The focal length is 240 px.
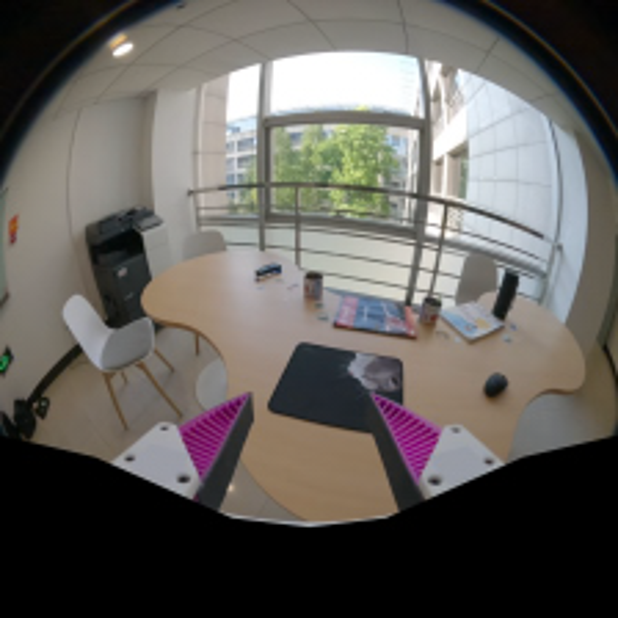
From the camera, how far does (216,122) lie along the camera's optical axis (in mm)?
2010

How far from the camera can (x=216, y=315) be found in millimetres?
807

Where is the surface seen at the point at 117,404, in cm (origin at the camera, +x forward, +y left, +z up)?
(97.3, 112.8, -56.4)

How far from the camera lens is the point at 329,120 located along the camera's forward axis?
1.638m

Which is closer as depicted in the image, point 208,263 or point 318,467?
point 318,467

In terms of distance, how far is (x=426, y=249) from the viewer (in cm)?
188.3

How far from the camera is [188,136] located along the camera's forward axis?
1958 mm

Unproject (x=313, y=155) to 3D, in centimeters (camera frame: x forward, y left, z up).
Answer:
(187.4, -3.4, 137.9)

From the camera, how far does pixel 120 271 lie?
138.9 centimetres

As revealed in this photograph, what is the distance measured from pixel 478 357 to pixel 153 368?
78.86 inches

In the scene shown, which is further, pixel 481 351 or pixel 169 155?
pixel 169 155

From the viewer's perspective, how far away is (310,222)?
2.162 meters

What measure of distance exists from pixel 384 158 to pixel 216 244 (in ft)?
5.096

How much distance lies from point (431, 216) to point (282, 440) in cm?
199.6

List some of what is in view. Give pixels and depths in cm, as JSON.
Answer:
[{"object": "dark mouse", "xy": [497, 387], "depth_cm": 46.3}, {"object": "black mouse mat", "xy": [337, 384], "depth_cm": 55.0}, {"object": "round wooden table", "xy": [249, 318], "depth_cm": 79.4}, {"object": "printer stand", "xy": [122, 263], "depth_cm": 140.2}, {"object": "colourful book", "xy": [376, 318], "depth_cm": 79.3}]

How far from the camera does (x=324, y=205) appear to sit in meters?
2.034

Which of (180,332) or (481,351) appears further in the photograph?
(180,332)

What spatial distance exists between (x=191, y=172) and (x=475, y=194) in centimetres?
299.7
